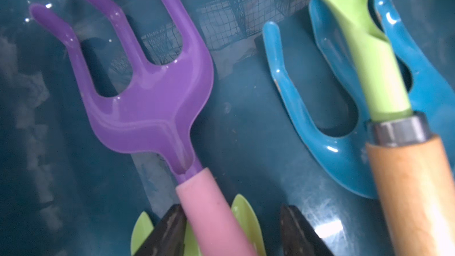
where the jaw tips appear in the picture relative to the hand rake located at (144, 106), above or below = below
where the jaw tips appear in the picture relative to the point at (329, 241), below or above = above
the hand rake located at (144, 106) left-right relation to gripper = left
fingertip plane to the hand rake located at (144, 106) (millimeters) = 25
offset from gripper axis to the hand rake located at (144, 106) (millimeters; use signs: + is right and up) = -44, 42
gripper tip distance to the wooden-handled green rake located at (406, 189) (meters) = 0.070
